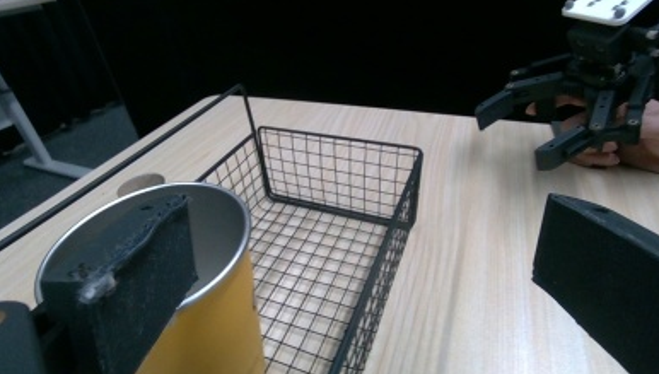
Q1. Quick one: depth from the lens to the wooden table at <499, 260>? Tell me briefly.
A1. It's 28.8 centimeters away.

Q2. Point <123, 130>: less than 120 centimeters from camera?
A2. No.

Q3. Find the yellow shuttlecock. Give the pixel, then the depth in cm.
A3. I can't find the yellow shuttlecock in this picture.

